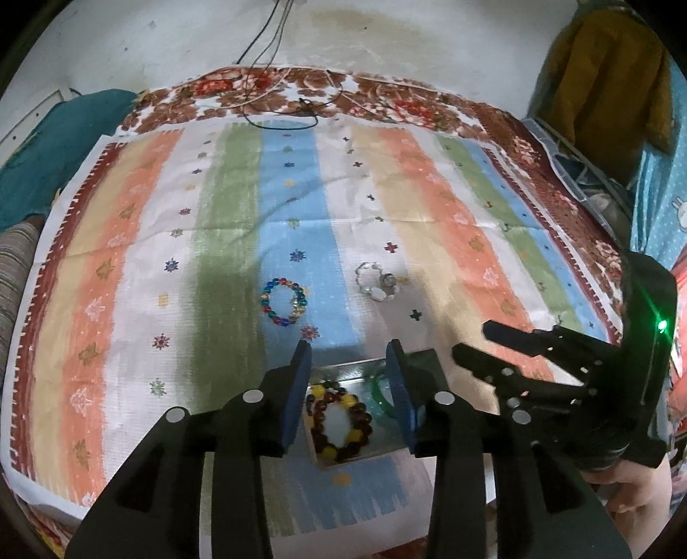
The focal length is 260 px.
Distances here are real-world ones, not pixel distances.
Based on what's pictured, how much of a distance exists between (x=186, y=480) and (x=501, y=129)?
1.258 m

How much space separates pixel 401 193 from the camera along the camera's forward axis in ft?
1.609

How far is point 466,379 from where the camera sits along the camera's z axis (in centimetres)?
30.2

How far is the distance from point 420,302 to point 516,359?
184mm

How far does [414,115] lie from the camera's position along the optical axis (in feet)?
2.409

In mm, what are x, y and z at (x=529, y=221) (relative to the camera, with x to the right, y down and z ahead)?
(491, -169, 578)

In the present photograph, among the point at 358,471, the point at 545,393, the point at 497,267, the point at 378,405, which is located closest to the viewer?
the point at 545,393

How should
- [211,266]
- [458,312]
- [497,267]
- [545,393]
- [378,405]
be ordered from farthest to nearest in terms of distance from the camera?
[497,267] > [458,312] > [211,266] > [378,405] > [545,393]

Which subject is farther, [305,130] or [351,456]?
[305,130]

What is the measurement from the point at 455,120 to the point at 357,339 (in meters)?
0.896

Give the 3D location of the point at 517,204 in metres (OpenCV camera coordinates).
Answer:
(0.476, -0.223, 0.611)

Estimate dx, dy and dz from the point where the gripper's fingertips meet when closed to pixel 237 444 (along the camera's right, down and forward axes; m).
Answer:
(-0.031, 0.010, -0.071)

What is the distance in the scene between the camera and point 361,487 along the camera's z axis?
0.211 m

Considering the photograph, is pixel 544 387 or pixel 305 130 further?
pixel 305 130

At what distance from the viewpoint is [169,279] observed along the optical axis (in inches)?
11.75

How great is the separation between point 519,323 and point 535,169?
0.840 meters

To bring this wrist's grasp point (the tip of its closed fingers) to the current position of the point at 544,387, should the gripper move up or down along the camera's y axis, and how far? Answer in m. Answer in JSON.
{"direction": "down", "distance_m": 0.024}

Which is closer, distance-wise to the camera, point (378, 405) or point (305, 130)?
point (378, 405)

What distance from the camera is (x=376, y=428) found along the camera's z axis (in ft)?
0.833

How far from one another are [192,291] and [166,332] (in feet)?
0.211

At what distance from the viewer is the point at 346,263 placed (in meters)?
0.372

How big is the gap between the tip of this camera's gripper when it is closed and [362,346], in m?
0.187

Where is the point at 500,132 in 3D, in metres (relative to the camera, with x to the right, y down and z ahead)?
(0.630, -0.627, 0.827)

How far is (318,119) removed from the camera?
0.616 metres

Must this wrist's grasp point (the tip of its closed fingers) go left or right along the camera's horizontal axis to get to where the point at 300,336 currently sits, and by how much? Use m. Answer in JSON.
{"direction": "left", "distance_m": 0.055}

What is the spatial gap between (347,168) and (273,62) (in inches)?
24.10

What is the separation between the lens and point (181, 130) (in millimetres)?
496
